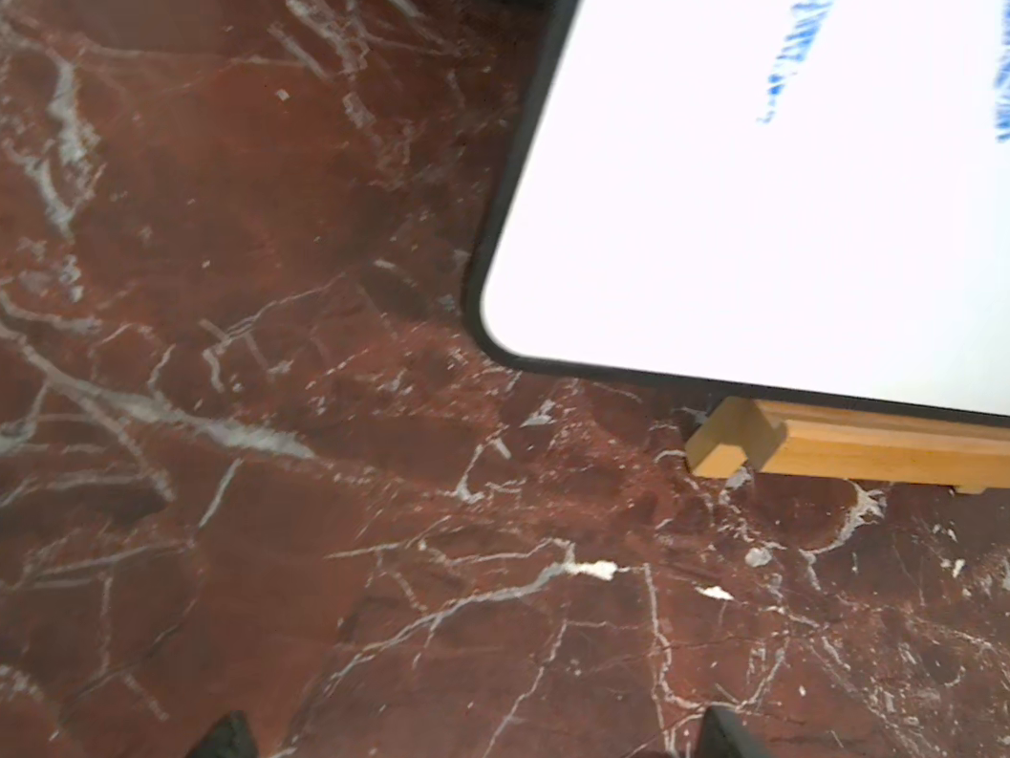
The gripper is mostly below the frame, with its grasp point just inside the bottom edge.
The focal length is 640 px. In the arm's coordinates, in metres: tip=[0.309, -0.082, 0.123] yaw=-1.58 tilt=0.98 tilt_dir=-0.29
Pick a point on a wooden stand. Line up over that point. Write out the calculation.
Wooden stand: at (764, 435)
Spot straight below the gripper: (329, 723)
Gap right in the picture ≈ 0.128 m
Gap up in the picture ≈ 0.081 m
Picture right, in the arm's axes = (cos(yaw), sin(yaw)) = (cos(-1.58), sin(-1.58)) = (-0.009, -1.000)
Picture up, in the arm's axes = (-sin(yaw), cos(yaw)) = (1.000, -0.009)
Move = gap right * picture right + gap up * picture up = 0.128 * (-0.009, -1.000) + 0.081 * (1.000, -0.009) = (0.080, -0.129) m
New position = tip + move = (0.309, -0.082) + (0.080, -0.129) = (0.389, -0.211) m
Distance to move = sqrt(0.080^2 + (-0.129)^2) = 0.152 m
Lined up already (within 0.02 m)? 0.152 >= 0.02, so no
